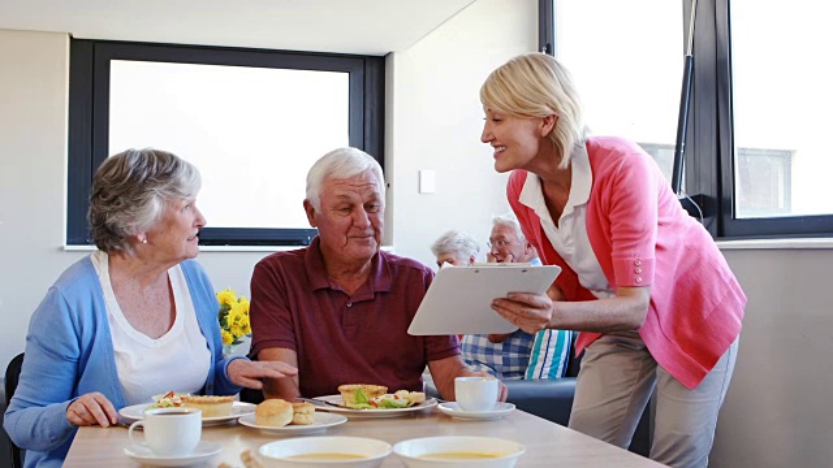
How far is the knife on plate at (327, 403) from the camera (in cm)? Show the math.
Edge pixels: (298, 399), (347, 406)
Actual size ≈ 9.5 cm
Size in the image = √((347 − 298)² + (406 − 399)²) = 49 px
Focal length ≈ 950 px
Depth = focal length × actual size / size in the image = 950 × 9.5 / 49 = 184.2 cm
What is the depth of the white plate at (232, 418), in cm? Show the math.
Edge pixels: (120, 417), (253, 413)
Actual size ≈ 23.0 cm
Size in the image = √((253 − 120)² + (417 − 413)²) = 133 px
Depth = focal length × actual size / size in the image = 950 × 23.0 / 133 = 164.3 cm
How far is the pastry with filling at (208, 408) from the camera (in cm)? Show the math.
Edge pixels: (182, 404), (233, 404)
Actual size ≈ 8.6 cm
Size in the image = 233 − 182 = 51 px
Depth = focal length × actual size / size in the image = 950 × 8.6 / 51 = 160.2 cm
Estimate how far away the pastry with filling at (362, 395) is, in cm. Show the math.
Edge pixels: (338, 390), (387, 390)
Actual size ≈ 9.2 cm
Size in the image = 387 − 338 = 49 px
Depth = focal length × actual size / size in the image = 950 × 9.2 / 49 = 178.4 cm
